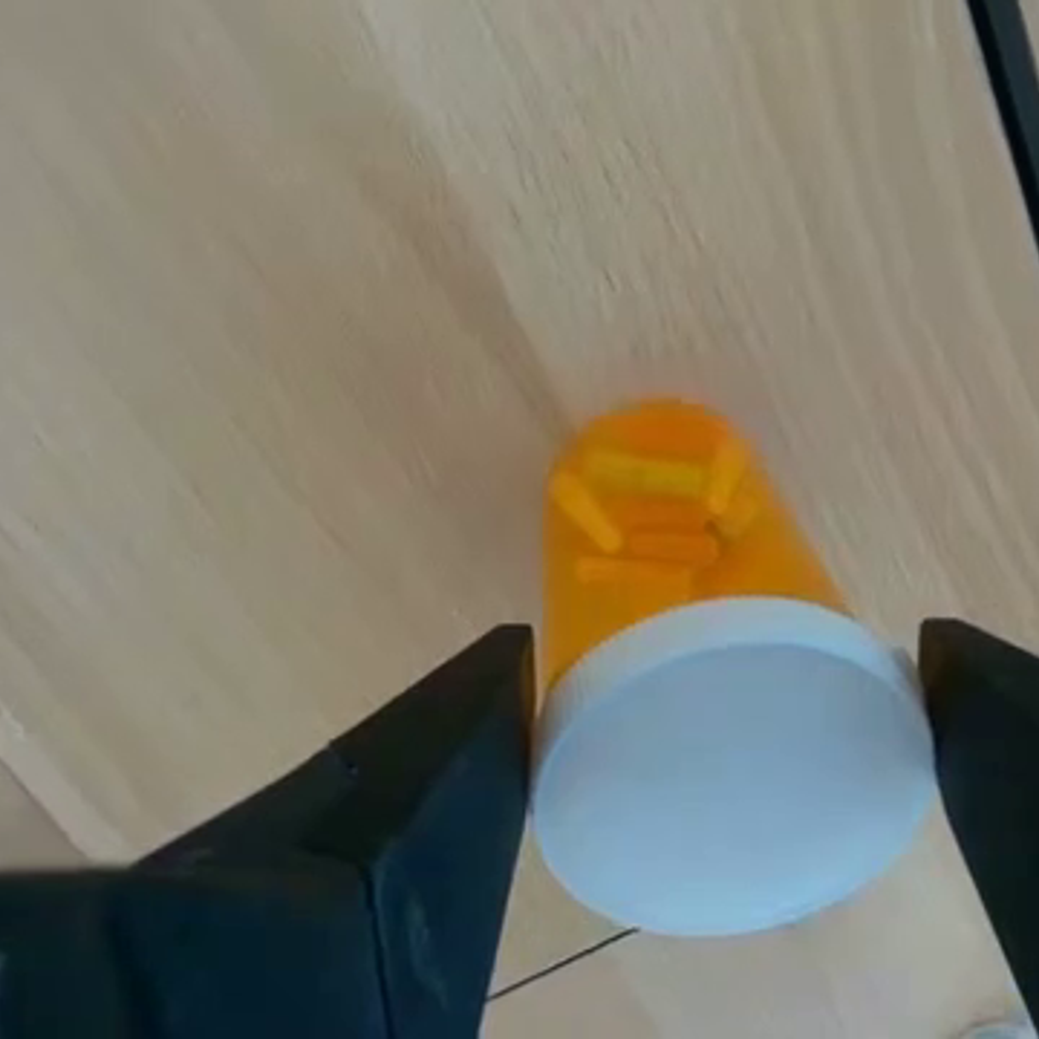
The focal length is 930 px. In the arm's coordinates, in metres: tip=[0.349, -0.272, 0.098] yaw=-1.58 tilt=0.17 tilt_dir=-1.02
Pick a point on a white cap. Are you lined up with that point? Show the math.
White cap: pixel (734, 783)
Where the gripper would land: (717, 672)
Error right in the picture ≈ -0.002 m
Error up in the picture ≈ -0.006 m
Picture right, in the arm's axes = (cos(yaw), sin(yaw)) = (cos(-1.58), sin(-1.58)) = (-0.009, -1.000)
Picture up, in the arm's axes = (-sin(yaw), cos(yaw)) = (1.000, -0.009)
Move = error right · picture right + error up · picture up = -0.002 · (-0.009, -1.000) + (-0.006) · (1.000, -0.009) = (-0.006, 0.002) m
New position = tip + move = (0.349, -0.272) + (-0.006, 0.002) = (0.343, -0.270) m
Length of the move = √((-0.006)² + 0.002²) = 0.006 m
Lined up (within 0.02 m)? 0.006 < 0.02, so yes
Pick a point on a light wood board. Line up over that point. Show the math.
Light wood board: pixel (194, 275)
Where the gripper would land: (717, 672)
Error right in the picture ≈ -0.069 m
Error up in the picture ≈ 0.044 m
Picture right, in the arm's axes = (cos(yaw), sin(yaw)) = (cos(-1.58), sin(-1.58)) = (-0.009, -1.000)
Picture up, in the arm's axes = (-sin(yaw), cos(yaw)) = (1.000, -0.009)
Move = error right · picture right + error up · picture up = -0.069 · (-0.009, -1.000) + 0.044 · (1.000, -0.009) = (0.045, 0.069) m
New position = tip + move = (0.349, -0.272) + (0.045, 0.069) = (0.394, -0.203) m
Length of the move = √(0.045² + 0.069²) = 0.082 m
Lined up already (within 0.02 m)? 0.082 ≥ 0.02, so no
